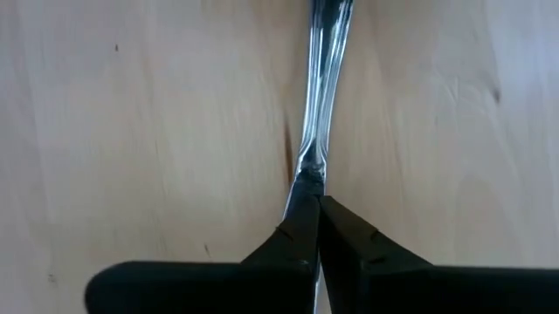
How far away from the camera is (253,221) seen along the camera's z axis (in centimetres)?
10.4

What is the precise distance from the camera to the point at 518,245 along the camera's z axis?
105 mm

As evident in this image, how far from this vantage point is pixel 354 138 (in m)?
0.105

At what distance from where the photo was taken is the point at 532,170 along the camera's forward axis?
10.6 cm

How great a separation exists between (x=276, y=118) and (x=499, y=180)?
0.287 ft

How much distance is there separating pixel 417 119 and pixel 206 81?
81 millimetres

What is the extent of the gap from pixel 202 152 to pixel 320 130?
4.5 centimetres

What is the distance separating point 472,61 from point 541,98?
3.0 cm

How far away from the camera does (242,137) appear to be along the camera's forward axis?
10.5 centimetres

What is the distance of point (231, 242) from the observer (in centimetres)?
10.4

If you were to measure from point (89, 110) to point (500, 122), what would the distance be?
6.13 inches

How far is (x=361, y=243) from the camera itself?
2.63 inches

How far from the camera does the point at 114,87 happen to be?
0.105 m

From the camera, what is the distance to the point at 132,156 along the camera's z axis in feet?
0.344

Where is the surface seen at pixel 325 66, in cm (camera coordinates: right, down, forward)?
(1.6, -3.5, 10.5)

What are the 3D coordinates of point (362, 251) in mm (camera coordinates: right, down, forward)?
(18, 20, 63)

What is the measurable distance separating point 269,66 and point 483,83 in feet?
0.269

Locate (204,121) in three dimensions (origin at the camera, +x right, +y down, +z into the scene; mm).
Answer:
(-29, -14, 105)
